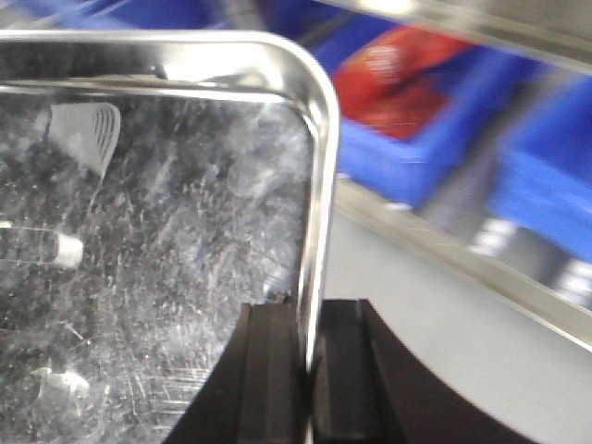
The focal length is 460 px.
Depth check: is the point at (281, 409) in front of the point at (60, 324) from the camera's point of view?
yep
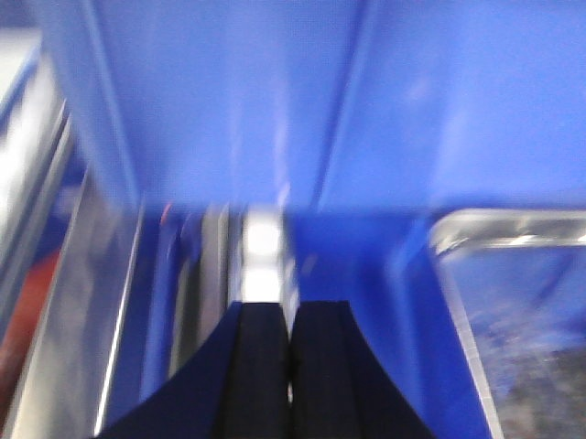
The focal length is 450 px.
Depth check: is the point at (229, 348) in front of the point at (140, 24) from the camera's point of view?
yep
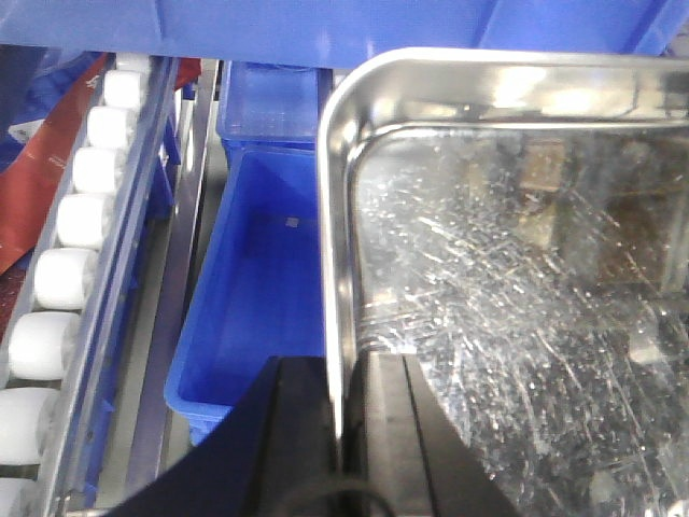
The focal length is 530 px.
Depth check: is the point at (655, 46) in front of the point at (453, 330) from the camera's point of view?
nope
